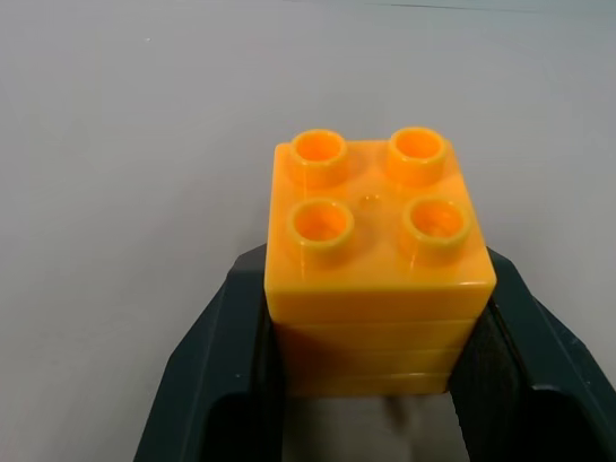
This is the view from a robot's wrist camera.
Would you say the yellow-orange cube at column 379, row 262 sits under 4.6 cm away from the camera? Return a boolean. False
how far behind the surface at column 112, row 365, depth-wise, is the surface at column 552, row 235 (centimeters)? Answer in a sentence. Relative to the surface at column 112, row 365, the surface at column 552, row 235 is further back by 2.1 cm.
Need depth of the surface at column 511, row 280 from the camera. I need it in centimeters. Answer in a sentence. In this image, the depth of the surface at column 511, row 280 is roughly 7.2 cm.
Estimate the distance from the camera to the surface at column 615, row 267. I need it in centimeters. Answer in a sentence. Looking through the camera, the surface at column 615, row 267 is about 10.1 cm away.
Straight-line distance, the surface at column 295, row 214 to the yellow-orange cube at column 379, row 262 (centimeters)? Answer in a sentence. The yellow-orange cube at column 379, row 262 lies at a distance from the surface at column 295, row 214 of about 1.4 cm.
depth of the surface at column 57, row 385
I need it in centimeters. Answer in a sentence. The depth of the surface at column 57, row 385 is 8.3 cm.
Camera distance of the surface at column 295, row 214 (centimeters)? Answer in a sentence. Looking through the camera, the surface at column 295, row 214 is about 6.4 cm away.
